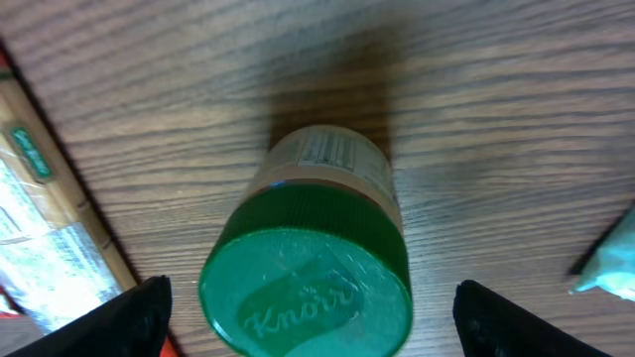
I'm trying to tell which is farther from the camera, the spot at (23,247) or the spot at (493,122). the spot at (23,247)
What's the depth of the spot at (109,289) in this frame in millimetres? 200 millimeters
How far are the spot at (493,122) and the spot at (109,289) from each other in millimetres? 237 millimeters
